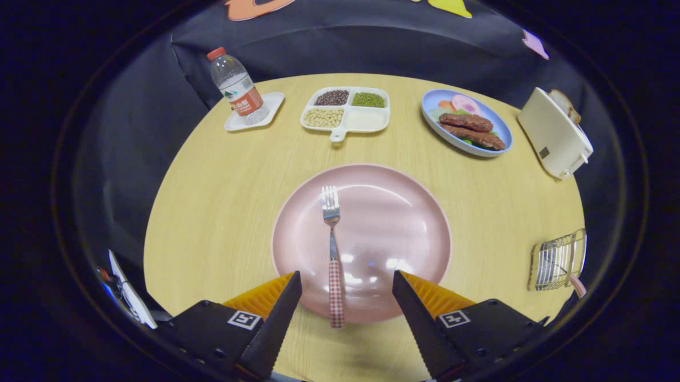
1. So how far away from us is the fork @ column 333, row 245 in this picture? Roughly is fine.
20 cm.
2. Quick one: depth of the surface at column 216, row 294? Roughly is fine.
19 cm.
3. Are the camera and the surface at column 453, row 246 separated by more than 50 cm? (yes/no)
No.
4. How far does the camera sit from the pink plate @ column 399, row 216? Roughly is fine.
22 cm.
